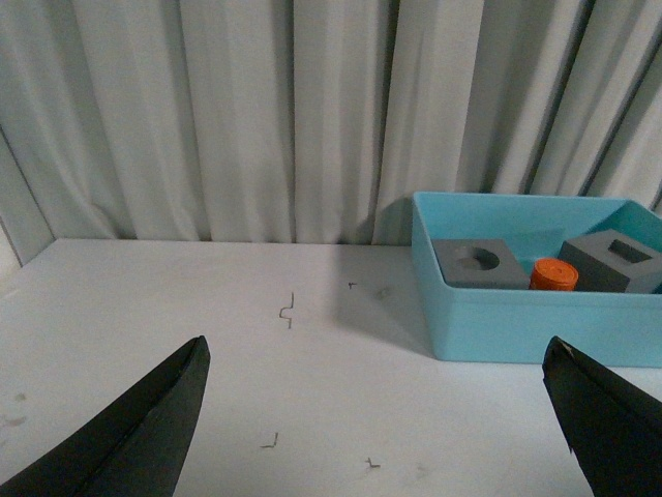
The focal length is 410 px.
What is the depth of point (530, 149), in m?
0.57
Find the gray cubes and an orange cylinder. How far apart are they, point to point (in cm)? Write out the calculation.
Gray cubes: pixel (477, 263), depth: about 48.9 cm
Orange cylinder: pixel (555, 273), depth: about 45.0 cm
Gap in the image plane: about 7.4 cm
Depth gap = 48.9 - 45.0 = 3.9 cm
Total distance = sqrt(gap in the image plane^2 + depth gap^2) = sqrt(7.4^2 + 3.9^2) = 8.4 cm
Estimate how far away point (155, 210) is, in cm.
61.8
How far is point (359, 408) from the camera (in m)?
0.40
